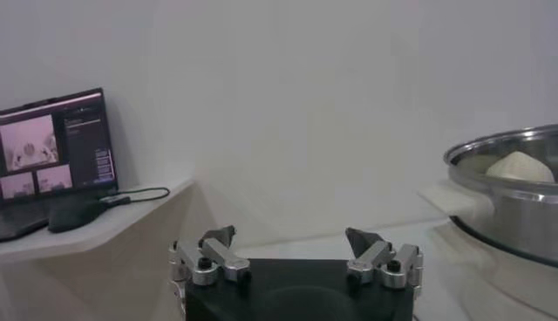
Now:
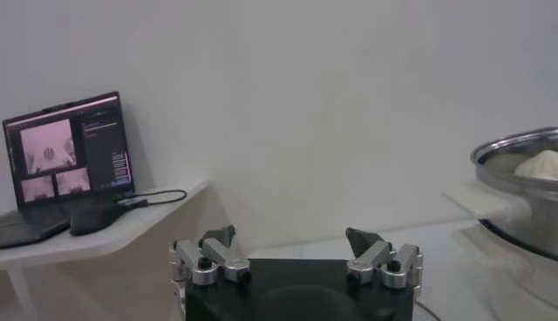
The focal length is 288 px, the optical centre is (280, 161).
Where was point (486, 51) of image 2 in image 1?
[464, 56]
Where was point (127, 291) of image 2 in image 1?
[110, 290]
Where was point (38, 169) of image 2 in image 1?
[18, 166]
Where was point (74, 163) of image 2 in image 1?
[55, 160]
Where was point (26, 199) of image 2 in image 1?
[5, 196]
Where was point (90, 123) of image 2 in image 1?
[73, 119]
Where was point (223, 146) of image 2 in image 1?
[208, 144]
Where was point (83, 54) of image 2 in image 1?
[66, 49]
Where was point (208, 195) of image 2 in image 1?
[193, 193]
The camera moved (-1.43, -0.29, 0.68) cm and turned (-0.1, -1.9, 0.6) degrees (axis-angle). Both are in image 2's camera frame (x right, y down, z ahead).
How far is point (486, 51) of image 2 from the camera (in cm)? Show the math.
Match in image 1: (464, 56)
Lens distortion: small
Corrected for the turn = (464, 56) rotated by (0.1, 1.9, -0.6) degrees = (477, 51)
Disparity in x = 477 - 486 = -9 px, too small to triangulate
Depth by eye ≈ 57.5 cm
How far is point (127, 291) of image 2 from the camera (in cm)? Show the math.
Match in image 1: (110, 290)
Lens distortion: small
Corrected for the turn = (110, 290) rotated by (0.1, 1.9, -0.6) degrees = (124, 289)
Disparity in x = 124 - 127 = -3 px, too small to triangulate
Depth by eye ≈ 82.9 cm
